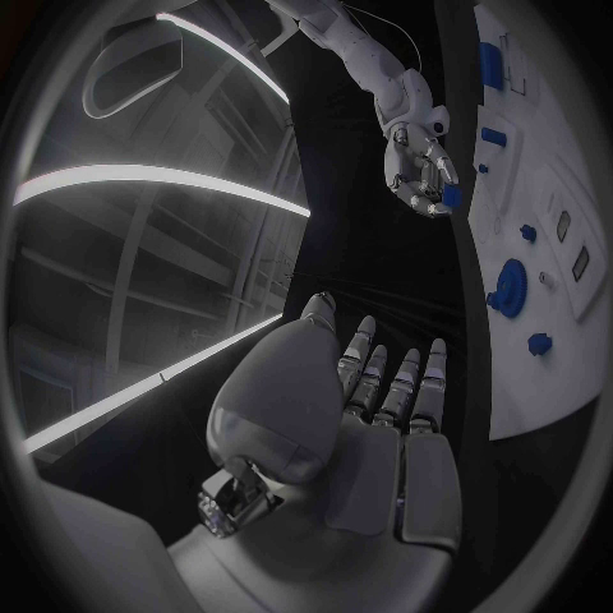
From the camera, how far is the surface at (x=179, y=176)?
It's about 41.8 in away.
